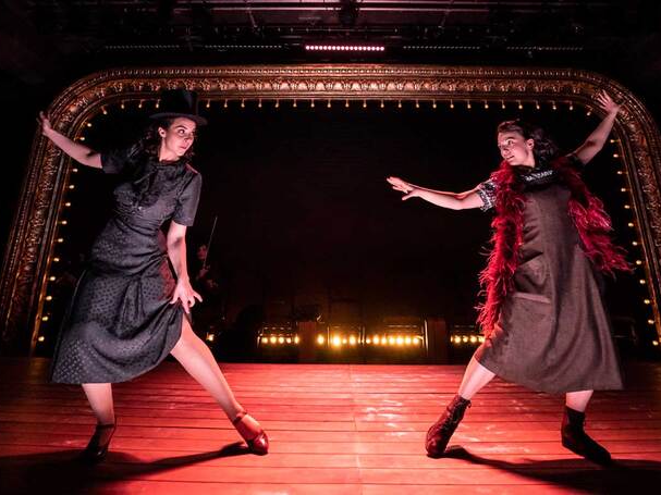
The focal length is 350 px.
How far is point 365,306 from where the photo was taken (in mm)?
4715

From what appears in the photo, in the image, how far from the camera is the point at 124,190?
4.18ft

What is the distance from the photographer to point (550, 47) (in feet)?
12.8

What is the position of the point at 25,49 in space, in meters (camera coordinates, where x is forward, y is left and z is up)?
(3.81, 3.20, 2.09)

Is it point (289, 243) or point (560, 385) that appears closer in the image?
point (560, 385)

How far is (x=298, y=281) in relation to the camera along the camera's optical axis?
4723mm

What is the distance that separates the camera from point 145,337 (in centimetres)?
122

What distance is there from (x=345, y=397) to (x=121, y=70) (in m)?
4.63

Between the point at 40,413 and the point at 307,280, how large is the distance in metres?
3.16

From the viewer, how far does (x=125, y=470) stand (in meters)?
1.21

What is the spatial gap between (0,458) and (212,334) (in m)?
2.96

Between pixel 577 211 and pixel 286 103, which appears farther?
pixel 286 103

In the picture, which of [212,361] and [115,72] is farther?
[115,72]

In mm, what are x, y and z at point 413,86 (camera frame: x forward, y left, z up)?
(4257, -1040, 2005)

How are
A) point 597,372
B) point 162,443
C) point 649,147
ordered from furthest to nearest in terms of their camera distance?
point 649,147
point 162,443
point 597,372

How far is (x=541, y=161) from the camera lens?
141 centimetres

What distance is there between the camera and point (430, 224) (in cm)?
473

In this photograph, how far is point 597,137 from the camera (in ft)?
4.61

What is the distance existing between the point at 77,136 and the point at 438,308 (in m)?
5.01

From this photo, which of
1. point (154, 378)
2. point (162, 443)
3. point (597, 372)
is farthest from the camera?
point (154, 378)

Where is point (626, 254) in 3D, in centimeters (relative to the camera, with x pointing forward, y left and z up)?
(383, -343, -8)

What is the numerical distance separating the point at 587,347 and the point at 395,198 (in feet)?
12.3

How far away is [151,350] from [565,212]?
161 centimetres
